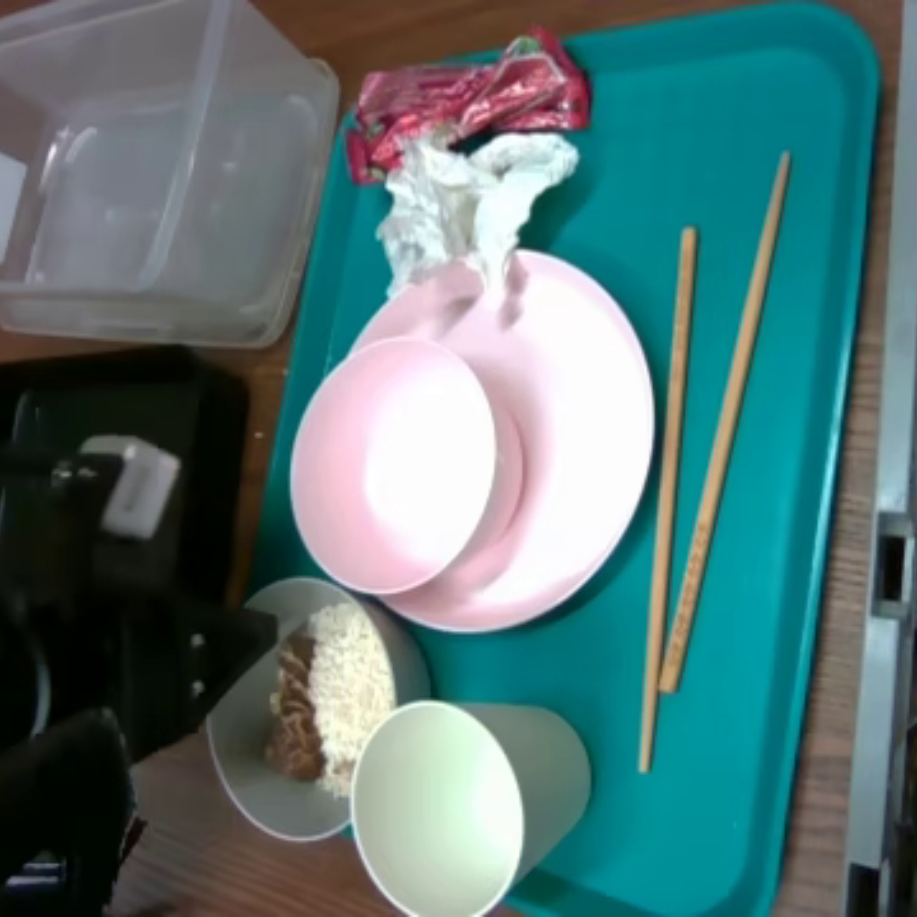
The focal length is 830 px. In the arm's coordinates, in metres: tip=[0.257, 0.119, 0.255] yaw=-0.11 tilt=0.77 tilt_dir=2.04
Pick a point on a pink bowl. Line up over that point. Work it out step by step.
Pink bowl: at (393, 467)
Going straight down, the gripper lands at: (830, 659)
Gap right in the image ≈ -0.203 m
Gap up in the image ≈ 0.090 m
Image right, in the arm's axes = (cos(yaw), sin(yaw)) = (cos(-0.11), sin(-0.11)) = (0.994, -0.110)
Image up, in the arm's axes = (-sin(yaw), cos(yaw)) = (0.110, 0.994)
Move = gap right × image right + gap up × image up = -0.203 × (0.994, -0.110) + 0.090 × (0.110, 0.994) = (-0.192, 0.112) m
New position = tip + move = (0.257, 0.119) + (-0.192, 0.112) = (0.065, 0.231) m
Distance to move = √((-0.192)² + 0.112²) = 0.222 m
Lined up already (within 0.02 m)? 0.222 ≥ 0.02, so no
